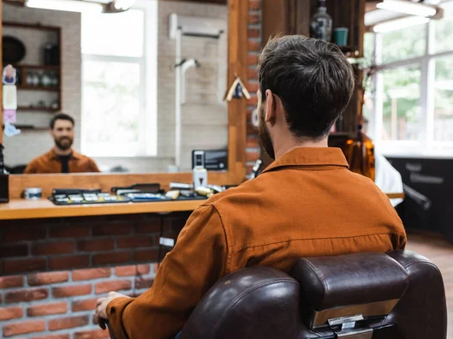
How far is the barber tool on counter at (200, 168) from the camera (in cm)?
273.4
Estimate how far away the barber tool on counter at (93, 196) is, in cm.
236.5
